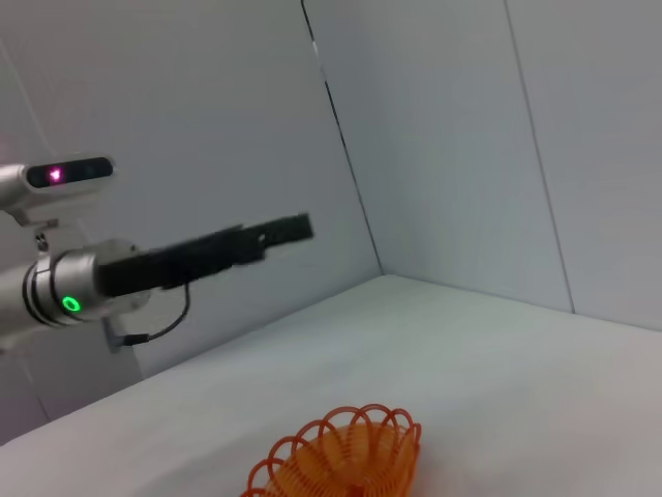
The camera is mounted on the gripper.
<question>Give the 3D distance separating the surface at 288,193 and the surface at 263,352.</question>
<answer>approx 25.2 centimetres</answer>
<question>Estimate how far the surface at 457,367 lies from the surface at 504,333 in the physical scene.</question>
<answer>7.4 centimetres or so.</answer>
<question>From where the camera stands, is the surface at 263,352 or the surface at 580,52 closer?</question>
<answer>Should be the surface at 580,52.</answer>
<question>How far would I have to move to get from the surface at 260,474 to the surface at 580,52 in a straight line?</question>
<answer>It comes to 44.8 centimetres.</answer>
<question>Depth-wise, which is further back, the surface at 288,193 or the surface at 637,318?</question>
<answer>The surface at 288,193 is deeper.</answer>
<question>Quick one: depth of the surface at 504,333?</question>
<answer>That's 66.7 centimetres.</answer>
